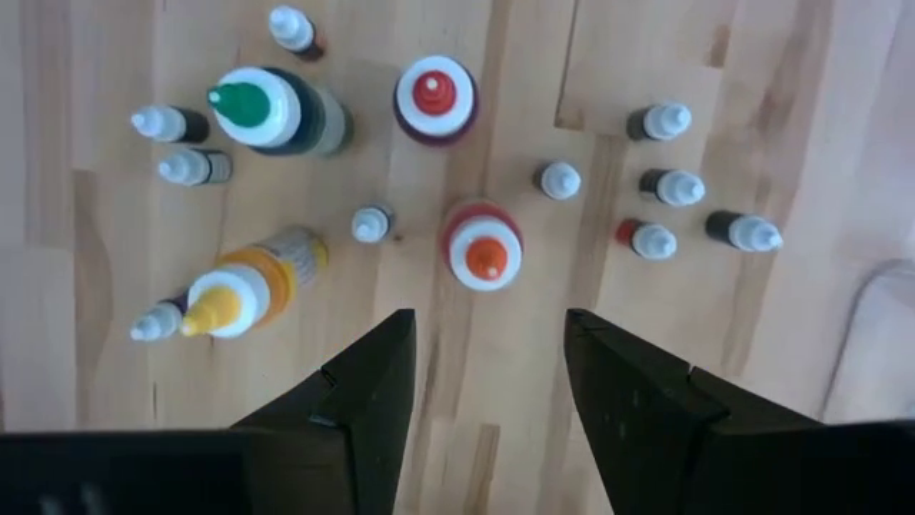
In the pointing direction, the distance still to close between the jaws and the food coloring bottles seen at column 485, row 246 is 6.3 centimetres.
